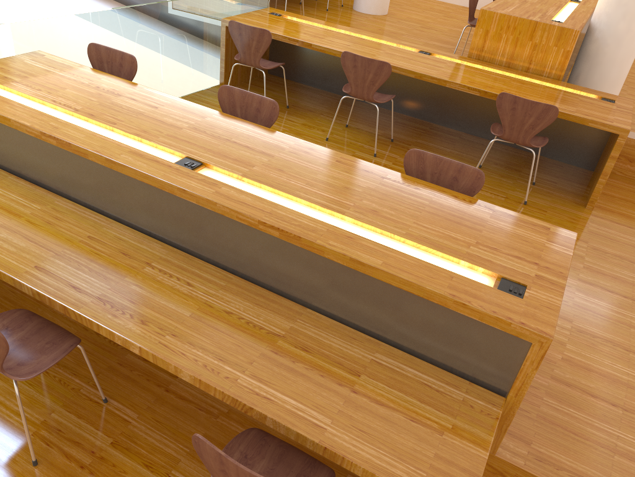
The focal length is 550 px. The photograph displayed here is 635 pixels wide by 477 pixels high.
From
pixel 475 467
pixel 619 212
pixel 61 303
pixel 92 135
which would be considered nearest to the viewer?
pixel 475 467

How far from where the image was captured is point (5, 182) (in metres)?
2.66

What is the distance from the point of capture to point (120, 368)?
2574mm

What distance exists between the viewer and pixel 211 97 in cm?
470

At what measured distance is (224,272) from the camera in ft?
7.54

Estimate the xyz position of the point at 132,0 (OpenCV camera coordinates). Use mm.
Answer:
(-2008, -2573, 5966)

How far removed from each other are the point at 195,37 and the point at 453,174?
285cm

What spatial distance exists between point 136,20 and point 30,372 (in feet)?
9.18

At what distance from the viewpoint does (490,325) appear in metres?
1.83

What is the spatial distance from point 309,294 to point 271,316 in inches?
6.7

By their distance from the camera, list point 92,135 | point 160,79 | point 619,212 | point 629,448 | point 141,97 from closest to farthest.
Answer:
point 629,448, point 92,135, point 141,97, point 619,212, point 160,79

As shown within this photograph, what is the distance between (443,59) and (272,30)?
139cm

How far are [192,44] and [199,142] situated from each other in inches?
89.3

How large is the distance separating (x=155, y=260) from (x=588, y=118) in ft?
9.50

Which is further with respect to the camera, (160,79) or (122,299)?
(160,79)

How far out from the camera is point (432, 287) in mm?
1873

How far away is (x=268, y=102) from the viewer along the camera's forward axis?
2.91 meters

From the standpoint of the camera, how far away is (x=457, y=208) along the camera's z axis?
7.72ft

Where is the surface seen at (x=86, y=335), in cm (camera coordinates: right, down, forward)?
(-114, 48, 272)

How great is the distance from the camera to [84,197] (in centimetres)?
256

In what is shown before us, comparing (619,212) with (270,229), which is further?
(619,212)

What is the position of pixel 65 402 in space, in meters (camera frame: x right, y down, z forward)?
(-1.09, 0.71, 2.39)
